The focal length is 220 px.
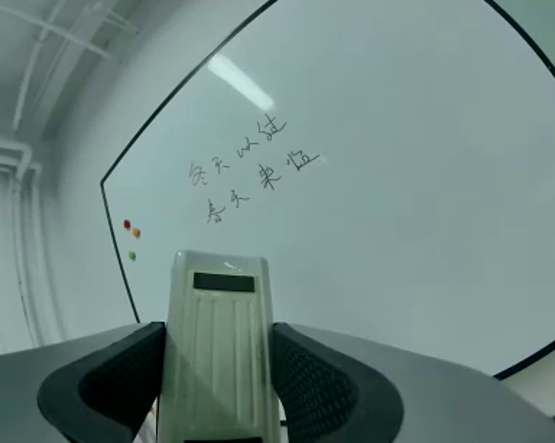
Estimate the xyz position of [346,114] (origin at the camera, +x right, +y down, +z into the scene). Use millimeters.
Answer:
(125, -183, 361)

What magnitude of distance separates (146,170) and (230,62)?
1.238ft

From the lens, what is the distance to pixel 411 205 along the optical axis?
332 mm

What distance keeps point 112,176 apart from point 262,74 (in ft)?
2.032

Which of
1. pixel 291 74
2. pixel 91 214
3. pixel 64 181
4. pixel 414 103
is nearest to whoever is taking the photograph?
pixel 414 103

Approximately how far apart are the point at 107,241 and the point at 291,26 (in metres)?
1.425

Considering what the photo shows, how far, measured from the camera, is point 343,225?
1.215 feet

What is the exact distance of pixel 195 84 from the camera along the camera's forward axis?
0.475 m

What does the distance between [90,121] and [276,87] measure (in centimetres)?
177.1

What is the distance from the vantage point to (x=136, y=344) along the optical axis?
0.072 metres

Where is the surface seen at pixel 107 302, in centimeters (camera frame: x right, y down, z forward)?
(-109.0, 55.9, 111.5)

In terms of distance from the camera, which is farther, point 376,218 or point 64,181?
point 64,181

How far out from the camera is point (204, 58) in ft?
1.530

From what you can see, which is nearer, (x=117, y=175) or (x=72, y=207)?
(x=117, y=175)

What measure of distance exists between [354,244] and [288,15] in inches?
19.63

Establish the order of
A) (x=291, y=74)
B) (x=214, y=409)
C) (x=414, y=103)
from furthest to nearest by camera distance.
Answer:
(x=291, y=74), (x=414, y=103), (x=214, y=409)

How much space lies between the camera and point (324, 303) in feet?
1.247

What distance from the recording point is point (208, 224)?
0.471 metres

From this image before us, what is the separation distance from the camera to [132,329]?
3.24 inches

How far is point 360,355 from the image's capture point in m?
0.076

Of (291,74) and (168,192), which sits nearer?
(291,74)

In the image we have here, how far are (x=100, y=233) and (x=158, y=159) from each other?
3.453ft

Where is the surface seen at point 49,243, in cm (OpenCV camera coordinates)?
(-198.0, 21.7, 127.5)
